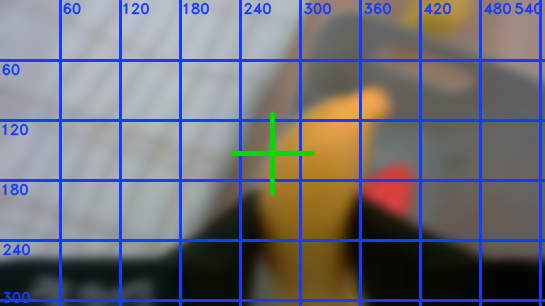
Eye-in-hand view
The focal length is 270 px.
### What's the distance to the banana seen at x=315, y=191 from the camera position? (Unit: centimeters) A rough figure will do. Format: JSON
{"answer_cm": 9}

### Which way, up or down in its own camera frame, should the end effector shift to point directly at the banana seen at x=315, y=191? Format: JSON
{"answer": "up"}

